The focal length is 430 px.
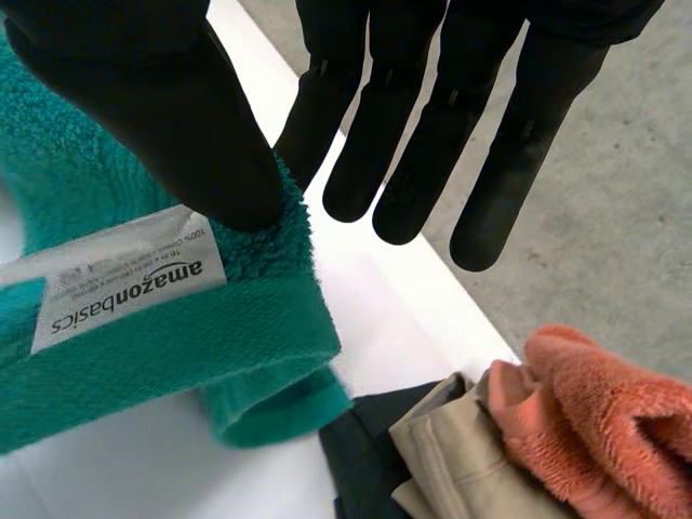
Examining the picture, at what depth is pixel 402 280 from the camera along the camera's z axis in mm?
513

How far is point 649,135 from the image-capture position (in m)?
0.48

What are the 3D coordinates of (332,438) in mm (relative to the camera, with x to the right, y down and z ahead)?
(-7, 123, 287)

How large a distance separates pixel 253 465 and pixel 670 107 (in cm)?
54.7

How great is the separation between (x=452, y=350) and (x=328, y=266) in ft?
0.61

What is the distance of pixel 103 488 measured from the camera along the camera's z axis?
0.662 ft

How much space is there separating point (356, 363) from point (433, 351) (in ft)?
0.42

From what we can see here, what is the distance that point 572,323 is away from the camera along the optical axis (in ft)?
1.87

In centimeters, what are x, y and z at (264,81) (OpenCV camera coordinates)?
(-10.9, -24.4, 59.4)

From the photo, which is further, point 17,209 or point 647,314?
point 647,314

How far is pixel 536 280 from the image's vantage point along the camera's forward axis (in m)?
0.58

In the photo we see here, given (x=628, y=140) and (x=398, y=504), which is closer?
(x=398, y=504)

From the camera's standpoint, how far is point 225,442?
0.25m

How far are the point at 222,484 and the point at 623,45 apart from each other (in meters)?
0.58

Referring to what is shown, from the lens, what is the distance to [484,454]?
217mm

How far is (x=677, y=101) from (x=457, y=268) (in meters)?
0.32

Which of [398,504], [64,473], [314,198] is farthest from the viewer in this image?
[314,198]

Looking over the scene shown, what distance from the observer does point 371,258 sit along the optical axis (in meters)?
0.49

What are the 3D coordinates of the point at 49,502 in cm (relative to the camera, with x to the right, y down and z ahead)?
(-12.9, 10.9, 18.7)

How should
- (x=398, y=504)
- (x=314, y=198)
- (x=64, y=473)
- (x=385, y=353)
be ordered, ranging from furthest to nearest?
(x=314, y=198)
(x=385, y=353)
(x=398, y=504)
(x=64, y=473)

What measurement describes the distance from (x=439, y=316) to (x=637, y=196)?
27.2 cm

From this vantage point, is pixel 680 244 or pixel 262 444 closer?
pixel 262 444

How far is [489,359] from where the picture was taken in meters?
0.55
